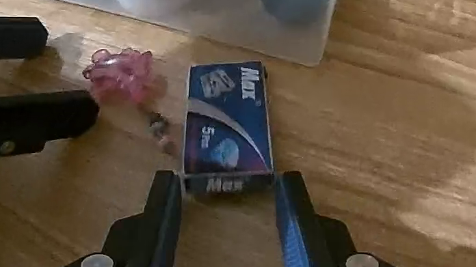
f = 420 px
The distance between the camera and the blue box comes out to 13 cm.
In reality, the blue box is 3 cm wide.
